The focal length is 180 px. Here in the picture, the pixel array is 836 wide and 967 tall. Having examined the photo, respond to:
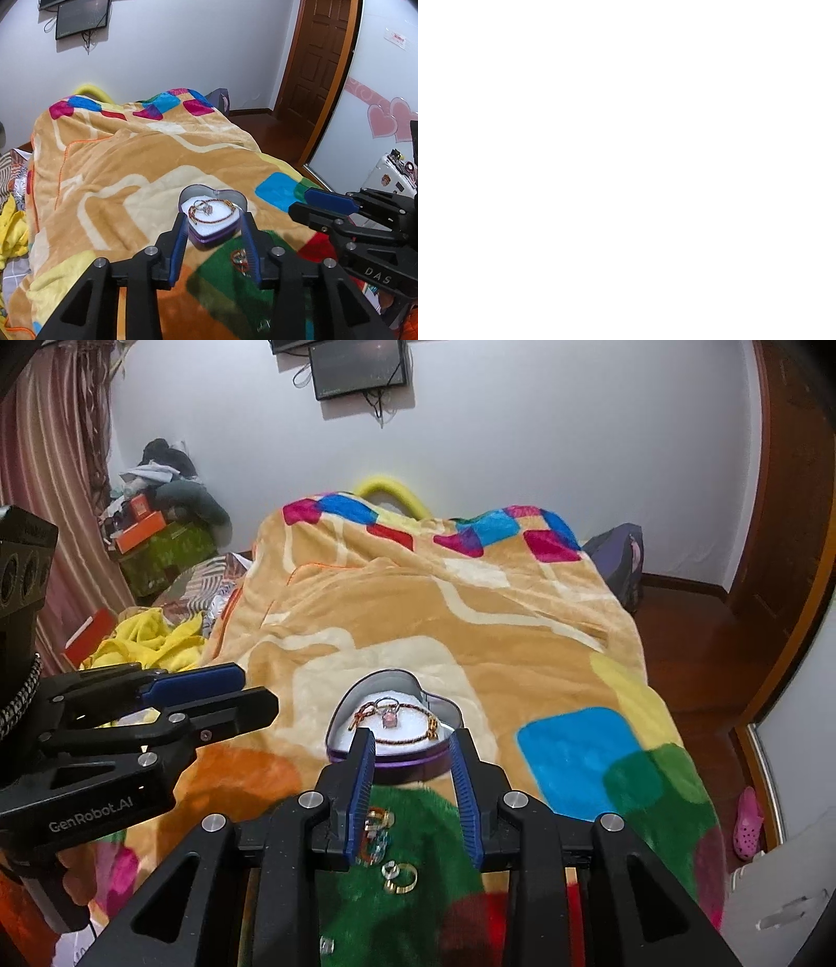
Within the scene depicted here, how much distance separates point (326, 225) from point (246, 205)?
147 mm

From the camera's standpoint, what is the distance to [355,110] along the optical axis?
2.519 feet

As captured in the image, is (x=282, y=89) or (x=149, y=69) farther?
(x=282, y=89)

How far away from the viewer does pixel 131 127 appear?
49.5 centimetres

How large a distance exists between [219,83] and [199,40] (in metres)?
0.511

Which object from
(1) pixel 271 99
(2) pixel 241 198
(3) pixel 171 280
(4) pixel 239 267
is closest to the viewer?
(3) pixel 171 280

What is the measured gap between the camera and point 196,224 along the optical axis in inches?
8.89

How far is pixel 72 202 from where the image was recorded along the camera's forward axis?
24.1cm

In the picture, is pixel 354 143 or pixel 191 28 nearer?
pixel 354 143

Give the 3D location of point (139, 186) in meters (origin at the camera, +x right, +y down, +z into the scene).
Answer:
(-0.122, 0.027, 0.288)

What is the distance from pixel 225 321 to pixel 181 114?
68.8 centimetres

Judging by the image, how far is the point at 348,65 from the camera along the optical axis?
68.2cm

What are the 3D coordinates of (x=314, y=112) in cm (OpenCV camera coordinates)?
(112.2, -62.2, 157.5)

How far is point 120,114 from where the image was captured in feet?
1.909

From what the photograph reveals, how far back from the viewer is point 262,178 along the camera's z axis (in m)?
0.335

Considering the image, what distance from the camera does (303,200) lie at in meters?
0.293

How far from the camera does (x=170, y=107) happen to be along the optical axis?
69.5cm

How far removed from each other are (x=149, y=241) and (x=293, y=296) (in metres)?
0.214

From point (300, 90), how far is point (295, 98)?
113 mm

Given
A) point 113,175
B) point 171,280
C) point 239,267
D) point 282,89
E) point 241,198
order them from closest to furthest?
1. point 171,280
2. point 239,267
3. point 241,198
4. point 113,175
5. point 282,89

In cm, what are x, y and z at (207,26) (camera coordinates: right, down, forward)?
(-2.5, -121.5, 112.6)

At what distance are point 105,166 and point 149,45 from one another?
123.1cm
